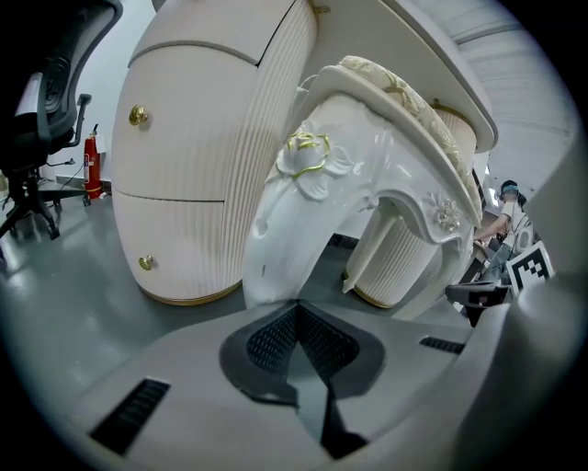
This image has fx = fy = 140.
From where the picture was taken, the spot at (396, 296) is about 39.9 cm away.
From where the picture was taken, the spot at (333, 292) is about 47.0 cm away.
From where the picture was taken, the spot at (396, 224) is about 34.6 cm away.
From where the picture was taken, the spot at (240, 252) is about 28.8 cm away.
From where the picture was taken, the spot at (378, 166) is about 6.9 cm away.
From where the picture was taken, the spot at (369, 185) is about 7.2 cm away.
